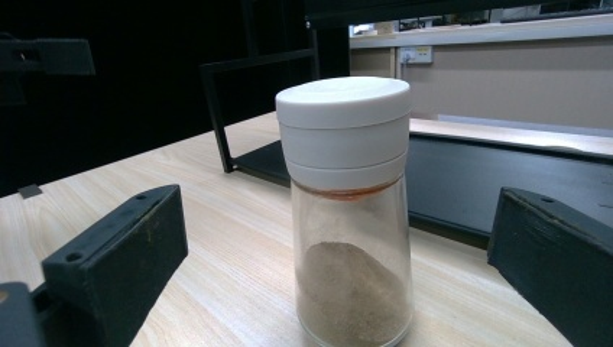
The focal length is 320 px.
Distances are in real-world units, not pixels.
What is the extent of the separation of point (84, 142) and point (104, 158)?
0.285 feet

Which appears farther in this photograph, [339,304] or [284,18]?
[284,18]

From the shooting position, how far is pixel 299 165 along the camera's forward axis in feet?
0.437

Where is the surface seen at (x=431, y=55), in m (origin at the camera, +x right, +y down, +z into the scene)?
(0.623, -0.585, 1.554)

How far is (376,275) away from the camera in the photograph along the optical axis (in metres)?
0.152

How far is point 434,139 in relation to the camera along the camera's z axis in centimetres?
45.4

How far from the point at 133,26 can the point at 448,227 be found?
1313 mm

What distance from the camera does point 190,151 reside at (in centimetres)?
54.7

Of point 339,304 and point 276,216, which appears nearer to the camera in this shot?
point 339,304

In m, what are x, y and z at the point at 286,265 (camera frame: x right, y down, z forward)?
(-0.016, 0.075, 0.257)

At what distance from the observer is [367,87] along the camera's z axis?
13.2cm

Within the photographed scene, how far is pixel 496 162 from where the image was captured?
367mm

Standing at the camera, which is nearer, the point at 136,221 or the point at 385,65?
the point at 136,221

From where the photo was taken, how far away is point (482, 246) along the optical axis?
252 mm

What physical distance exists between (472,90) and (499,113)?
0.165m

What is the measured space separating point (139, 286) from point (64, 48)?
0.239 metres

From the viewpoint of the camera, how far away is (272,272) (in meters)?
0.250
